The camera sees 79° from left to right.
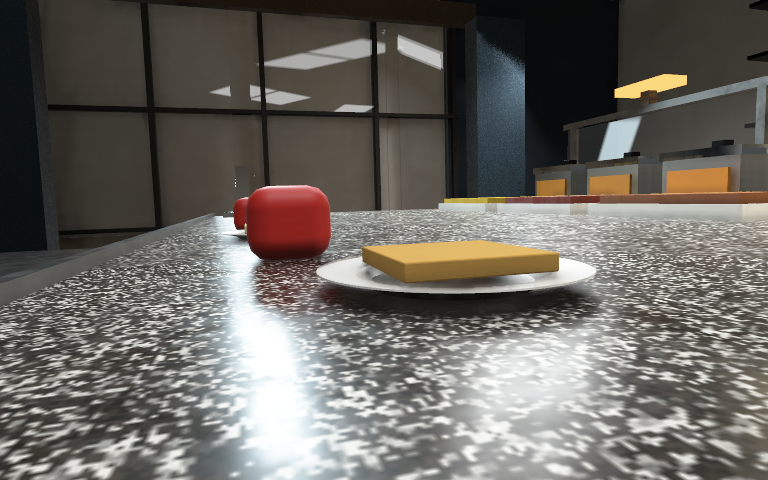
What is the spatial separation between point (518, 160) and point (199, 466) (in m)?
5.55

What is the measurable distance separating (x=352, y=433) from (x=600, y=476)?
0.08 meters

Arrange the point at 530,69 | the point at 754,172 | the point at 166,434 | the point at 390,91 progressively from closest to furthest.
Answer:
1. the point at 166,434
2. the point at 754,172
3. the point at 390,91
4. the point at 530,69

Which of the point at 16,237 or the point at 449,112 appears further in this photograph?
the point at 449,112

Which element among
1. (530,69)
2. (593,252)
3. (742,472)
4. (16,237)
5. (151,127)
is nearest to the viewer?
(742,472)

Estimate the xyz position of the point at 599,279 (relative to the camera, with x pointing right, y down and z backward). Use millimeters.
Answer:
(214, 39, -466)

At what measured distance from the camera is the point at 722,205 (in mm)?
1316

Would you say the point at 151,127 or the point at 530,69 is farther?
the point at 530,69

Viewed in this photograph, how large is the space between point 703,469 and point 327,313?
255mm

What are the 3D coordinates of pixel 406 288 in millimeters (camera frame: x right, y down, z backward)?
(17, 37, -361)

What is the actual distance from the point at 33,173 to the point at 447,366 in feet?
16.25

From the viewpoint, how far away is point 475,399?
19.8 cm

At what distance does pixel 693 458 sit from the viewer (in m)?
0.15

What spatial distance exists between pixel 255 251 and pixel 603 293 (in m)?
0.45

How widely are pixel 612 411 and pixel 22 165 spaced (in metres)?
5.07

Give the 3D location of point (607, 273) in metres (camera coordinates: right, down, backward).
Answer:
(0.237, 0.036, -0.499)

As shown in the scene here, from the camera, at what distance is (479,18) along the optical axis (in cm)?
511.1

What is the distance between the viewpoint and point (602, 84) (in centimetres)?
619.7

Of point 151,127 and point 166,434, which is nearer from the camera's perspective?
point 166,434

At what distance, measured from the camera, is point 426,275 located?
0.38 meters

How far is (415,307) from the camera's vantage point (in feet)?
1.21

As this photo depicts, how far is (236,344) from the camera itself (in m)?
0.28

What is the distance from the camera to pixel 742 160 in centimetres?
193.7
